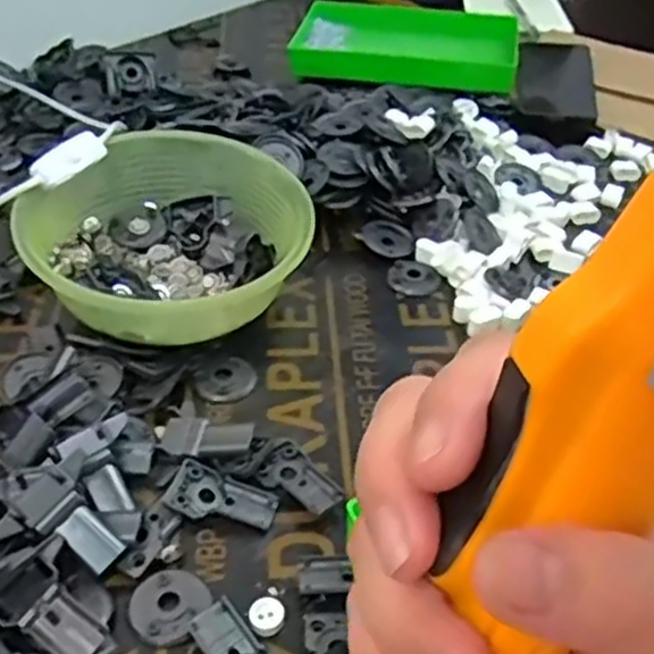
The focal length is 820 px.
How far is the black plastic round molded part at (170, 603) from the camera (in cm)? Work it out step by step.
Opposite edges: (128, 603), (212, 603)
Actual span ≈ 4.2 cm
Apparent span = 212 - 128 = 84 px
Distance from the camera = focal length * actual span / apparent span = 820 * 4.2 / 84 = 41.0 cm
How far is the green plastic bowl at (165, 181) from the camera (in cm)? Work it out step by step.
Opposite edges: (10, 229), (315, 229)
Actual span ≈ 21.7 cm
Apparent span = 315 - 10 = 305 px
Distance from the camera = focal length * actual span / apparent span = 820 * 21.7 / 305 = 58.3 cm
